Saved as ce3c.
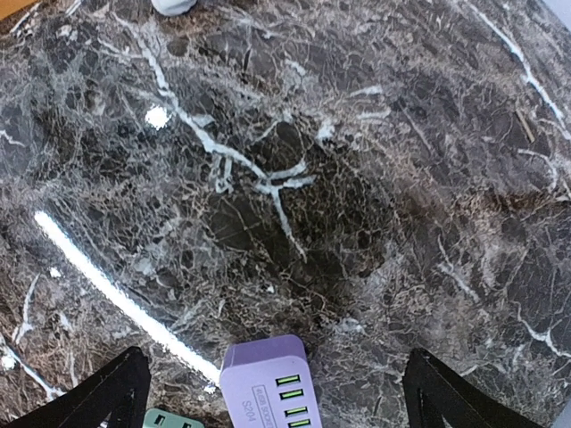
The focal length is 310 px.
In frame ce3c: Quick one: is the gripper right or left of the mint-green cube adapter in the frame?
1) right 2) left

1

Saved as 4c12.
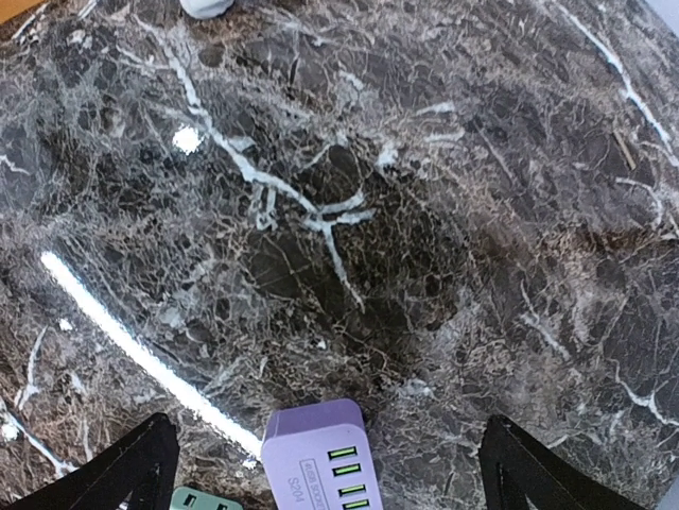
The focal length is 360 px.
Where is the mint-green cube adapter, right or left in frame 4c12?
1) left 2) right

1

